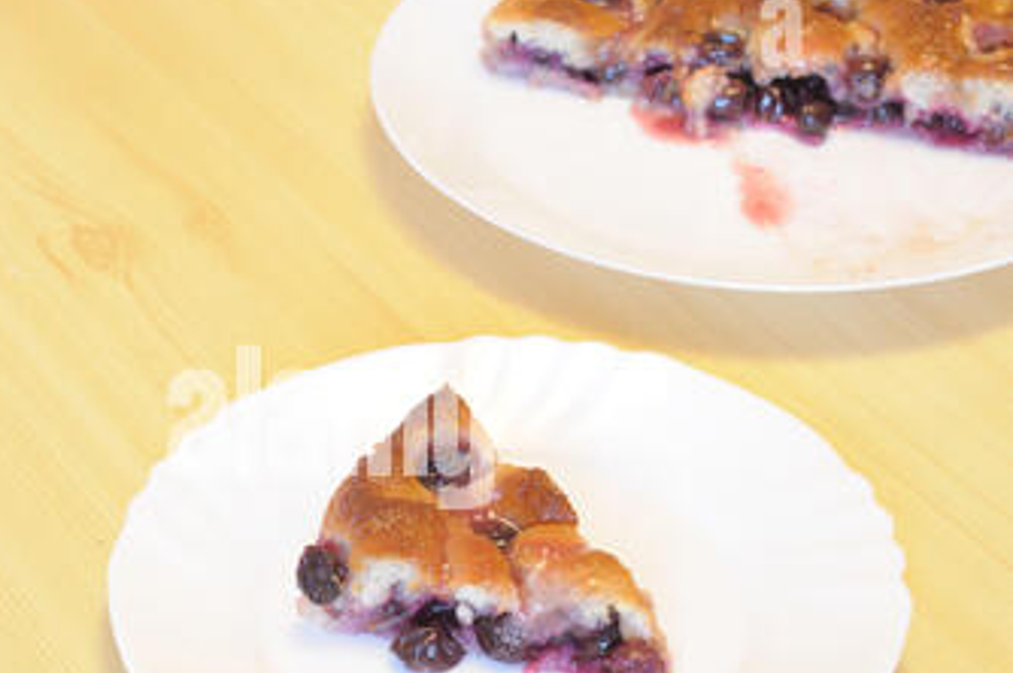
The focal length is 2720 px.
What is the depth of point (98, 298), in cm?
81.1
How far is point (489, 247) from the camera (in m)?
0.82
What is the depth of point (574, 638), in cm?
65.5
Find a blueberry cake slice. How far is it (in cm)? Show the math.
Pixel: (474, 565)
Edge pixels: (335, 492), (665, 662)
Span in the image = sqrt((665 - 335)**2 + (662 - 492)**2) = 371 px
Real span ~ 9.0 cm
Depth = focal length * real span / span in the image = 2720 * 9.0 / 371 = 66.0 cm
